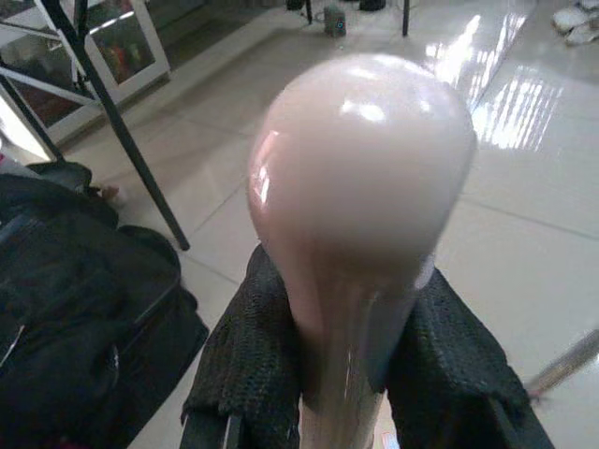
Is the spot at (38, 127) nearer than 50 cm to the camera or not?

no

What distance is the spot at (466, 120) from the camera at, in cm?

6.5

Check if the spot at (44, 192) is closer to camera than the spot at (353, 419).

no

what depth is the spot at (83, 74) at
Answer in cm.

70.8

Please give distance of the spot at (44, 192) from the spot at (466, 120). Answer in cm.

103.3

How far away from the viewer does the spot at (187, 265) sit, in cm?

98.9

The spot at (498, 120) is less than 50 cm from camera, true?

no

